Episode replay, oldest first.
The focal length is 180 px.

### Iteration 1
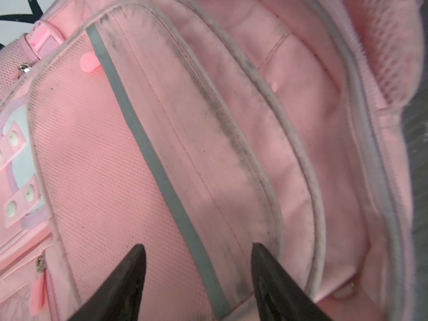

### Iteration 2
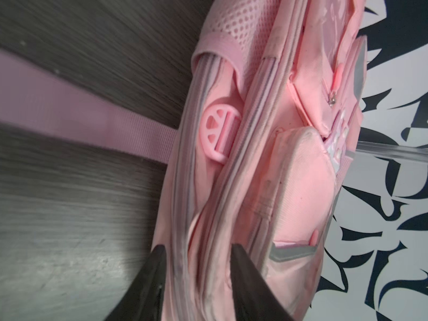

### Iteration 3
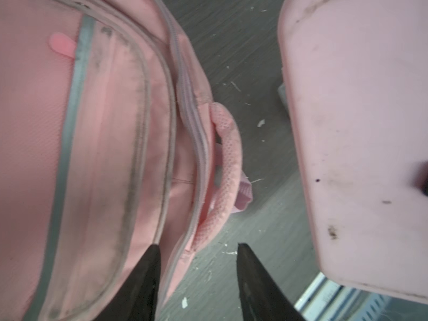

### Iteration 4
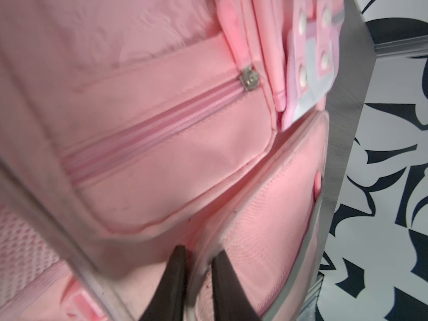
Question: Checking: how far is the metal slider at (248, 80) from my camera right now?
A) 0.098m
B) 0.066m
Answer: A)

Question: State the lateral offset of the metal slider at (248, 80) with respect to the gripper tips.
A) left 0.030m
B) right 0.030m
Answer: B)

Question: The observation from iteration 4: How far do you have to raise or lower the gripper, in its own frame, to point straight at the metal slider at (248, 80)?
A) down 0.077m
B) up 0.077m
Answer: B)

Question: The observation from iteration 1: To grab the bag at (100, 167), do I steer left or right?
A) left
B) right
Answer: A)

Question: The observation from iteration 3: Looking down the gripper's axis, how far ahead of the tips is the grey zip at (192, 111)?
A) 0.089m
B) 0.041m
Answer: A)

